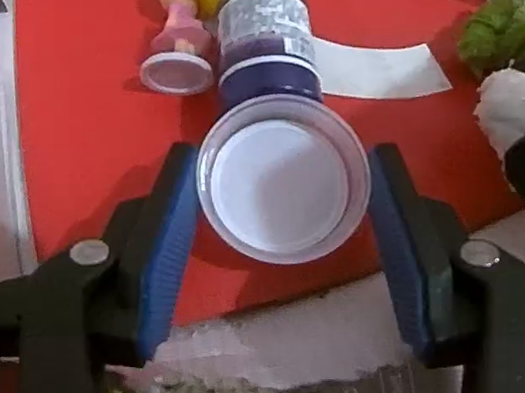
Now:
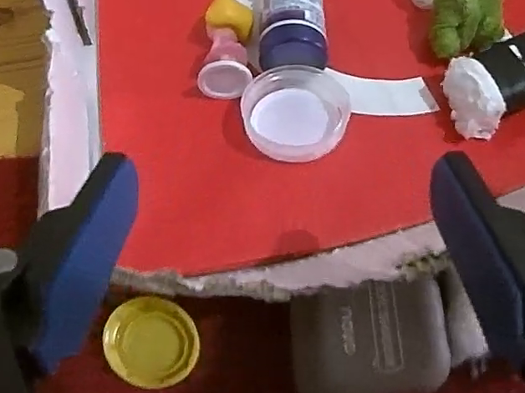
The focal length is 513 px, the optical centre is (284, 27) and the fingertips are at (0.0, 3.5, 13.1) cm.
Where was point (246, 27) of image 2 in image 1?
out of view
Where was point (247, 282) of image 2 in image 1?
[220, 373]
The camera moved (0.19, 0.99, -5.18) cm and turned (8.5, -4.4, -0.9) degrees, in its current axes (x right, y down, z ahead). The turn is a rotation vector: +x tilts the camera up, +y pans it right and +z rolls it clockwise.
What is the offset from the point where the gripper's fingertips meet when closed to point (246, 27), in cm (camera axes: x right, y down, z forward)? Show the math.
In image 1: out of view, so can't triangulate
Depth ≈ 21.5 cm
Right of the camera = (x − centre x) × depth / focal length = (246 − 284) × 21.5 / 513 = -1.6 cm
Down from the camera = (y − centre y) × depth / focal length = (27 − 27) × 21.5 / 513 = 0.0 cm
From the fingertips = (right, down, depth) − fingertips = (-1.6, 0.0, 21.5) − (0.0, 3.5, 13.1) = (-1.6, -3.5, 8.4) cm
Between the fingers? no
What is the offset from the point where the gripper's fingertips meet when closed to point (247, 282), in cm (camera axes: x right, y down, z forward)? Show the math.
In image 1: (220, 373)
Lens distortion: too large to triangulate
Depth ≈ 12.0 cm
Right of the camera ≈ -0.9 cm
Down from the camera ≈ 6.5 cm
From the fingertips = (right, down, depth) − fingertips = (-0.9, 6.5, 12.0) − (0.0, 3.5, 13.1) = (-0.9, 3.0, -1.1) cm
Between the fingers? no
